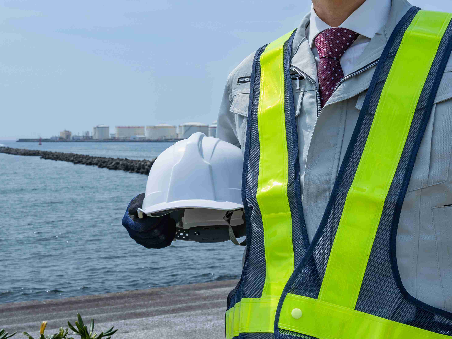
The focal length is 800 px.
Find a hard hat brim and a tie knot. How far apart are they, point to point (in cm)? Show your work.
Hard hat brim: pixel (193, 205), depth ≈ 154.1 cm
Tie knot: pixel (334, 42), depth ≈ 144.0 cm
Offset across the image ≈ 39.0 cm
Depth offset = 154.1 - 144.0 = 10.1 cm
Total distance = √(offset across the image² + depth offset²) = √(39.0² + 10.1²) = 40.3 cm
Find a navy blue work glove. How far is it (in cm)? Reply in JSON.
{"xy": [148, 226], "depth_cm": 161.6}
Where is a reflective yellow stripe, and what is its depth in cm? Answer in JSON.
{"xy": [273, 170], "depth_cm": 143.6}
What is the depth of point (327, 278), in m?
1.347
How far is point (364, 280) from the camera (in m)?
1.330
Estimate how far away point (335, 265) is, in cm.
134.2
